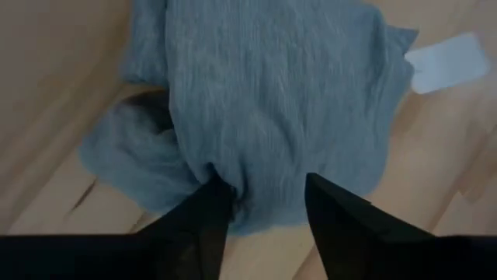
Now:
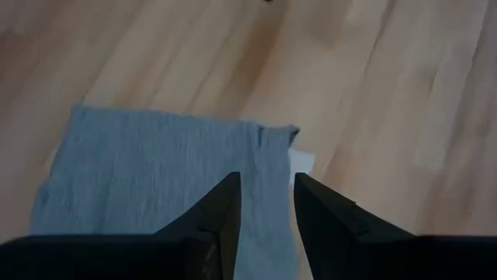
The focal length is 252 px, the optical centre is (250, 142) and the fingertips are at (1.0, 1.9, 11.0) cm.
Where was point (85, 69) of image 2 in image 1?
out of view
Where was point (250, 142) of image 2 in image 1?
[376, 34]
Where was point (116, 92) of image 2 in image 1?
out of view
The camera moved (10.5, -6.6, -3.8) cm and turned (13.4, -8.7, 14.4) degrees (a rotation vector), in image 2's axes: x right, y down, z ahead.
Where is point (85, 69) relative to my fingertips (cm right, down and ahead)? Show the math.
In image 1: out of view, so can't triangulate
Estimated depth ≈ 24.4 cm
Right of the camera ≈ -16.2 cm
Down from the camera ≈ -7.1 cm
From the fingertips = (right, down, depth) − fingertips = (-16.2, -7.1, 24.4) − (1.0, 1.9, 11.0) = (-17.2, -9.0, 13.4) cm
Between the fingers? no
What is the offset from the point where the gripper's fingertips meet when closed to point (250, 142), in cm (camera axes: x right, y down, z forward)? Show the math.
In image 1: (376, 34)
Lens distortion: small
Corrected for the turn = (376, 34) rotated by (-13.4, 8.7, -14.4) degrees = (390, 61)
Shift in x = 390 − 250 = 140 px
Pixels from centre = 390 − 250 = 140 px
Depth = (focal length × move right − pixels from centre × move ahead) / shift = (252 × 10.5 − 140 × (-3.8)) / 140 = (2646 − (-532)) / 140 = 3178 / 140 = 22.7 cm
Right of the camera = (x − centre x) × depth / focal length = (250 − 250) × 22.7 / 252 = 0.0 cm
Down from the camera = (y − centre y) × depth / focal length = (142 − 142) × 22.7 / 252 = 0.0 cm
From the fingertips = (right, down, depth) − fingertips = (0.0, 0.0, 22.7) − (1.0, 1.9, 11.0) = (-1.0, -1.9, 11.7) cm
Between the fingers? no
